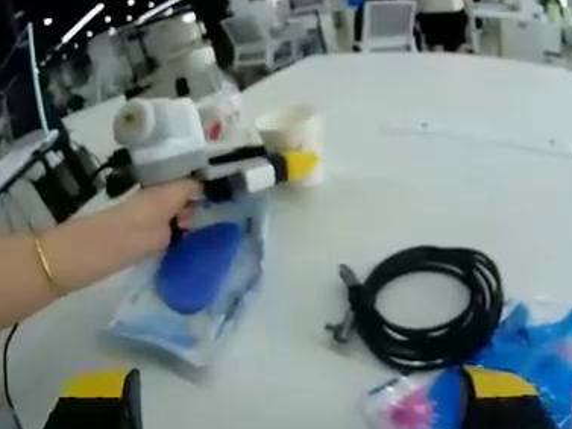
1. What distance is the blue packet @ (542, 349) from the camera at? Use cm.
Approx. 12.2 centimeters.
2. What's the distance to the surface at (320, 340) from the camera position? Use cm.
Approx. 20.9 centimeters.
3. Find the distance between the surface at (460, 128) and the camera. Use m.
Approx. 0.402 meters.
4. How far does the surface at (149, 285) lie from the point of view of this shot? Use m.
Approx. 0.280 meters.
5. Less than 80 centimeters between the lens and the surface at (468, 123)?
Yes.
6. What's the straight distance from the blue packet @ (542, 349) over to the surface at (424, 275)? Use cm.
Approx. 11.5 centimeters.
